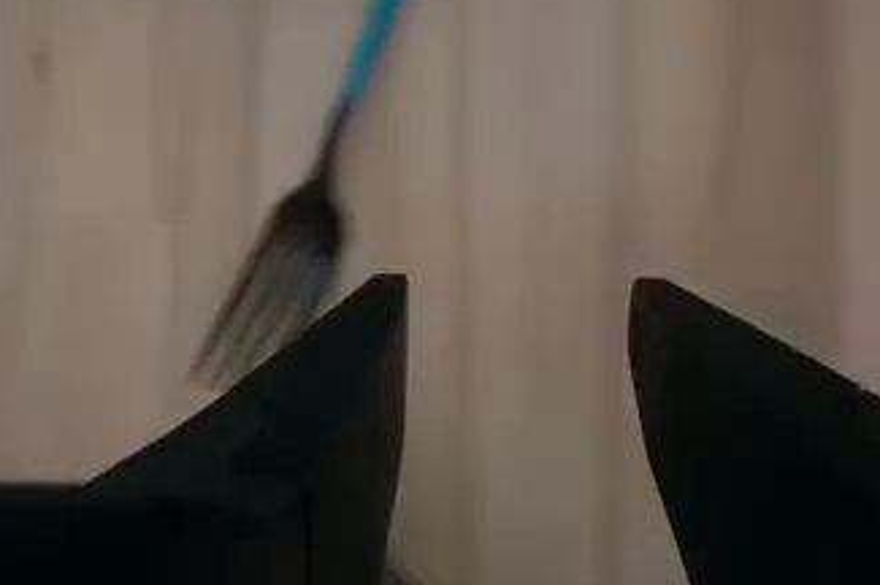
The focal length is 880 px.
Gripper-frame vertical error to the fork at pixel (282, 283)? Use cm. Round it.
It's 4 centimeters down in the gripper's frame.
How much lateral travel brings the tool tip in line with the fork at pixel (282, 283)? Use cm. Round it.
5 centimeters to the left or so.
